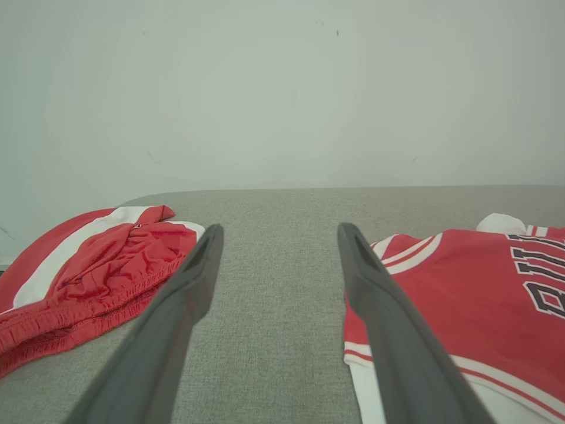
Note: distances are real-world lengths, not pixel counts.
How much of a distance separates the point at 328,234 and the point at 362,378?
173 mm

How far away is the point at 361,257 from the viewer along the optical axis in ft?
0.302

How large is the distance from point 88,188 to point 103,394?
0.751 m

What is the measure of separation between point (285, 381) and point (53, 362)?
18.5 centimetres

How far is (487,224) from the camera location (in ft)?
1.039

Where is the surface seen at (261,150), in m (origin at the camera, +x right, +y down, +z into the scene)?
(-0.047, -0.134, 0.626)

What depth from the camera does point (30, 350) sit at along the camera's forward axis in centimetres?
21.0

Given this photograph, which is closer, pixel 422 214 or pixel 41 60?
pixel 422 214

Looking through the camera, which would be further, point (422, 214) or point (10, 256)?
point (10, 256)

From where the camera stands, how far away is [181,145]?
621 mm

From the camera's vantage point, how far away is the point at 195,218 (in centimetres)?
40.2

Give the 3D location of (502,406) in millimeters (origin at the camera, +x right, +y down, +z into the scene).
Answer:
(139, 122, 168)

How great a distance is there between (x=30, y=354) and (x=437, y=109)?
0.721 meters

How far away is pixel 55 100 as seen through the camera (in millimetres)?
580

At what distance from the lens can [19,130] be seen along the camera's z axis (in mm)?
604

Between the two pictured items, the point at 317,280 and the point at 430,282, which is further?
the point at 317,280

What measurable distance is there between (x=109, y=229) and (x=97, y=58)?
0.417m

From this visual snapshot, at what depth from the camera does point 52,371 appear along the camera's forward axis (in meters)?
0.202

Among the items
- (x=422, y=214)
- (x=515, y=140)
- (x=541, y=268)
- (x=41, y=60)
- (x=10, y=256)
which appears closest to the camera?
(x=541, y=268)

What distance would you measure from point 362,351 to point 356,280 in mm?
147

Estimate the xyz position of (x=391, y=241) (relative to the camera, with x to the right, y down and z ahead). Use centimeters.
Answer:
(10.9, 2.9, 28.6)

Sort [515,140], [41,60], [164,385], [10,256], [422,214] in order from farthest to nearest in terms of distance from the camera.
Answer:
[10,256] > [515,140] > [41,60] > [422,214] > [164,385]

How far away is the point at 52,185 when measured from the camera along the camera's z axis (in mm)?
657
